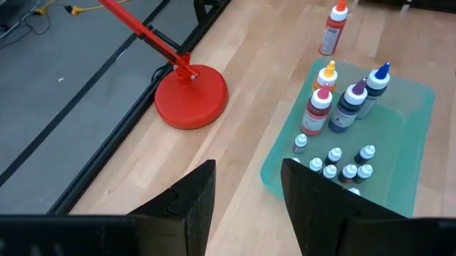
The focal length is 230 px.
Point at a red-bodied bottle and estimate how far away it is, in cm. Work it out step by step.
Pixel: (336, 20)
Edges: (326, 24), (342, 30)
Apparent size = sqrt((342 - 326)^2 + (30 - 24)^2) = 17 px
Real size: about 3.2 cm
Distance from the camera = focal length * real size / apparent size = 230 * 3.2 / 17 = 43.3 cm
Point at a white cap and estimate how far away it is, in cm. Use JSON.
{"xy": [315, 163], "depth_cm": 34.5}
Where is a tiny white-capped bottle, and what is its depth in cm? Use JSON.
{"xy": [301, 138], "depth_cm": 36.8}
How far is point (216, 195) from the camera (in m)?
0.378
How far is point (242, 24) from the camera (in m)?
0.582
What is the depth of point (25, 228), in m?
0.034
